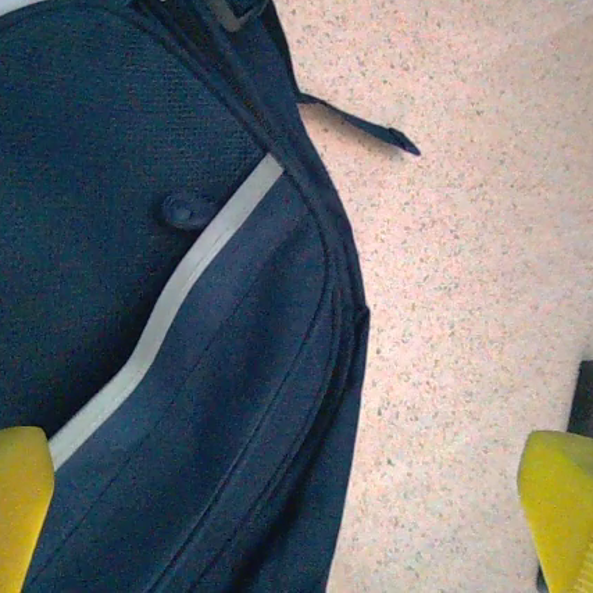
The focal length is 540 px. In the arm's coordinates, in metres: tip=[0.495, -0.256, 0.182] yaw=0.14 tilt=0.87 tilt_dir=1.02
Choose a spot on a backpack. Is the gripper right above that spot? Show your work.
Backpack: pixel (84, 186)
Going straight down, the gripper lands at: (103, 407)
Gap right in the picture ≈ -0.008 m
Gap up in the picture ≈ 0.072 m
Picture right, in the arm's axes = (cos(yaw), sin(yaw)) = (cos(0.14), sin(0.14)) = (0.990, 0.140)
Picture up, in the arm's axes = (-sin(yaw), cos(yaw)) = (-0.140, 0.990)
Move = gap right * picture right + gap up * picture up = -0.008 * (0.990, 0.140) + 0.072 * (-0.140, 0.990) = (-0.018, 0.070) m
New position = tip + move = (0.495, -0.256) + (-0.018, 0.070) = (0.477, -0.186) m
Distance to move = sqrt((-0.018)^2 + 0.070^2) = 0.072 m
Lined up (within 0.02 m)? 0.072 >= 0.02, so no
